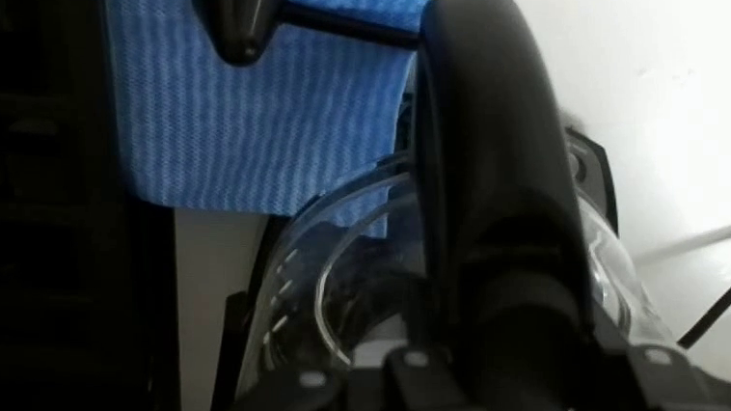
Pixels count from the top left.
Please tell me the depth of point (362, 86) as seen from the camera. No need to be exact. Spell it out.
two hundred ninety-three millimetres
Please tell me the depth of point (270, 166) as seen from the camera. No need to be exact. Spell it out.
three hundred four millimetres
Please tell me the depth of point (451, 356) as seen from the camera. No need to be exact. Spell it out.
one hundred forty-six millimetres
